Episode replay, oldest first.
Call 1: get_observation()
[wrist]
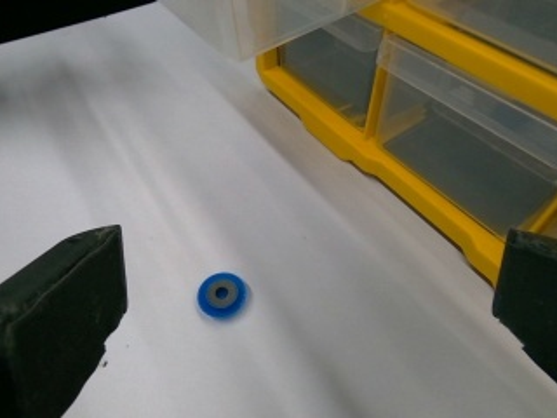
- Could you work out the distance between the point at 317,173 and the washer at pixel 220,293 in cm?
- 12.0 cm
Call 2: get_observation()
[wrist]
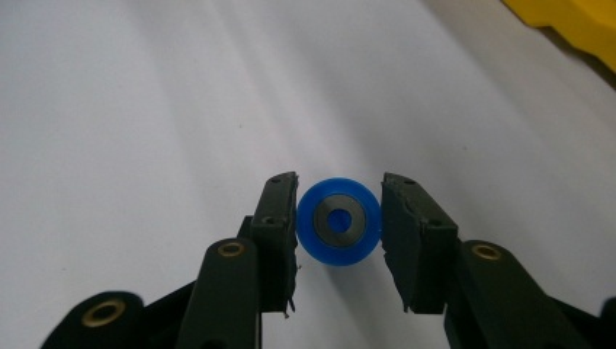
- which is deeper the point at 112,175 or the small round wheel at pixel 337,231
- The point at 112,175
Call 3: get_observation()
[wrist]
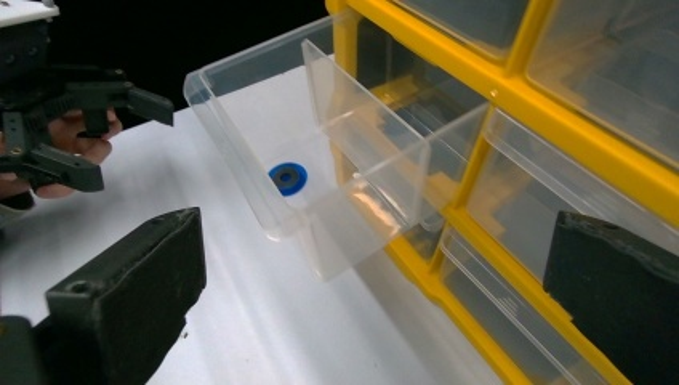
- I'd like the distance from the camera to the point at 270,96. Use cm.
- 22.6 cm
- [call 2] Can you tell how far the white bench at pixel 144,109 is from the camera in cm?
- 16.3 cm
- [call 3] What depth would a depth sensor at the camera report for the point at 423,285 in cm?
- 29.7 cm
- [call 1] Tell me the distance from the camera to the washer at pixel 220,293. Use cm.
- 22.8 cm
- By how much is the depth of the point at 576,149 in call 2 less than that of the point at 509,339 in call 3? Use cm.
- 11.1 cm
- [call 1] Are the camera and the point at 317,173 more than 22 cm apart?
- Yes
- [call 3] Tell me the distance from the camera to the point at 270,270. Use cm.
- 33.3 cm
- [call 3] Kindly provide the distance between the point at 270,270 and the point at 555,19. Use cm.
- 28.8 cm
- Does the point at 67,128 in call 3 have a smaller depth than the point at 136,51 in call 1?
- Yes
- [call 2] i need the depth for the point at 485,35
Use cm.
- 16.1 cm
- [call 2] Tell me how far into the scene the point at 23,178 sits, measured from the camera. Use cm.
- 15.5 cm
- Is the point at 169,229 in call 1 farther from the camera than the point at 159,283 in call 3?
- Yes
